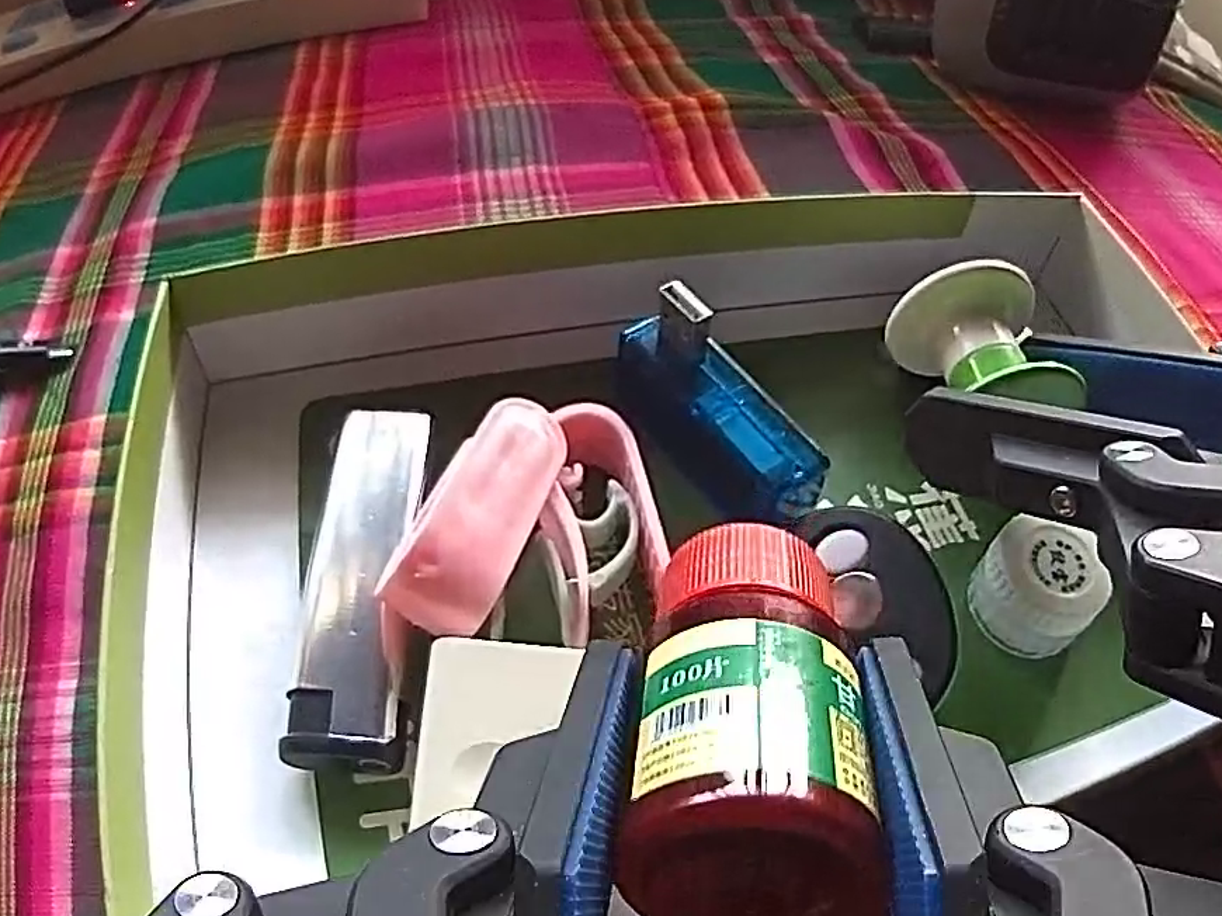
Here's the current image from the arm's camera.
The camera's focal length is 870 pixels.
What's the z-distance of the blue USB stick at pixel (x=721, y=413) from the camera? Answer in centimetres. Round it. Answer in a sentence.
Along the camera's viewing axis, the blue USB stick at pixel (x=721, y=413) is 17 centimetres out.
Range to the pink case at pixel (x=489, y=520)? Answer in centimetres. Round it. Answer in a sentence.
From the lens, the pink case at pixel (x=489, y=520) is about 14 centimetres away.
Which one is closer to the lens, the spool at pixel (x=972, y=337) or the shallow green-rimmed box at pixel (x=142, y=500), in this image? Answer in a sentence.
Checking the spool at pixel (x=972, y=337) against the shallow green-rimmed box at pixel (x=142, y=500), the one with less depth is the shallow green-rimmed box.
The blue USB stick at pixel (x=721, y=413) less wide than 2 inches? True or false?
True.
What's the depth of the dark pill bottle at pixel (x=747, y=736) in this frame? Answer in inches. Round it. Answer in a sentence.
Along the camera's viewing axis, the dark pill bottle at pixel (x=747, y=736) is 4 inches out.
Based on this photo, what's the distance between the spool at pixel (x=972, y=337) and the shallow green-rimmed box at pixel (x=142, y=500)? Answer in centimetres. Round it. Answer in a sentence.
The vector from the spool at pixel (x=972, y=337) to the shallow green-rimmed box at pixel (x=142, y=500) has a length of 16 centimetres.
